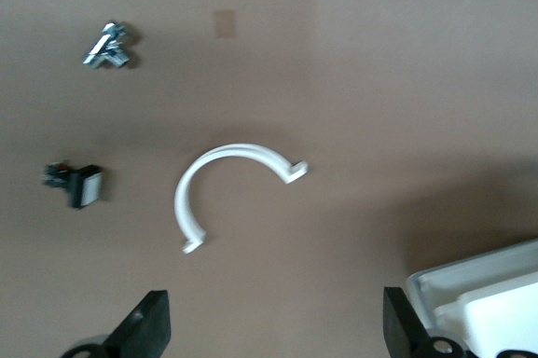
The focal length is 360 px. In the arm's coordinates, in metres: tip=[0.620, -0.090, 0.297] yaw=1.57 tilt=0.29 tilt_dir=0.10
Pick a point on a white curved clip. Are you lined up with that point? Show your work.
White curved clip: pixel (270, 158)
Spot straight below the gripper: (284, 118)
Offset right in the picture: about -0.019 m
Offset up in the picture: about -0.049 m
Picture right, in the arm's axes = (cos(yaw), sin(yaw)) = (cos(1.57), sin(1.57)) = (0.001, 1.000)
Picture up, in the arm's axes = (-sin(yaw), cos(yaw)) = (-1.000, 0.001)
Move = offset right * picture right + offset up * picture up = -0.019 * (0.001, 1.000) + (-0.049) * (-1.000, 0.001) = (0.049, -0.019) m
New position = tip + move = (0.620, -0.090) + (0.049, -0.019) = (0.669, -0.109) m
Length of the move = sqrt(0.049^2 + (-0.019)^2) = 0.053 m
Lined up (within 0.02 m)? 0.053 >= 0.02, so no
